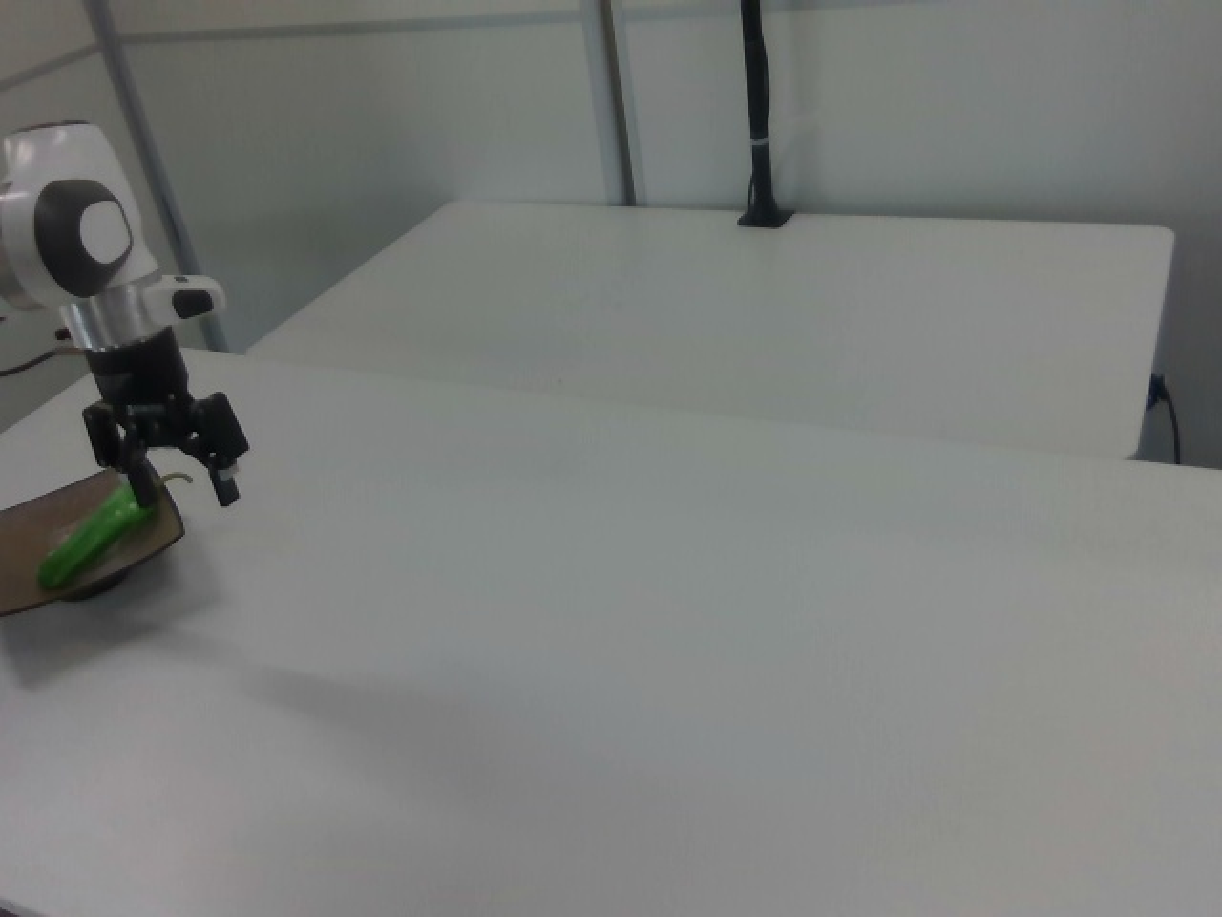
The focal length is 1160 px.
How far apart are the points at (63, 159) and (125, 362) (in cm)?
17.4
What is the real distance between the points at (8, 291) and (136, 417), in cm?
19.8
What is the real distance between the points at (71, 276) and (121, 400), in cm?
16.0
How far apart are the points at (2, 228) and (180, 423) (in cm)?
23.6
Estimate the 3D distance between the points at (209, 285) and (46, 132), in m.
0.17
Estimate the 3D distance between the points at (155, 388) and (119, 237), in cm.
14.6
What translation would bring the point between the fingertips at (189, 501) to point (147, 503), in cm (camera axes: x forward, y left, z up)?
1.0, 4.3, -0.2
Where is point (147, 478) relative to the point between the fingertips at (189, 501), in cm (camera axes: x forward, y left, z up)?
1.1, 4.4, 2.1
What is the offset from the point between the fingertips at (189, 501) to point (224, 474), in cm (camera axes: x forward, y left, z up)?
-3.7, -4.5, 2.6
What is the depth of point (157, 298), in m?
0.99
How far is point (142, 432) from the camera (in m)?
1.05
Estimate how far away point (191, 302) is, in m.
1.00
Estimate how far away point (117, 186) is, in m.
0.95
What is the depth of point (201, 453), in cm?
103.7
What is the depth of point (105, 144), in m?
0.95
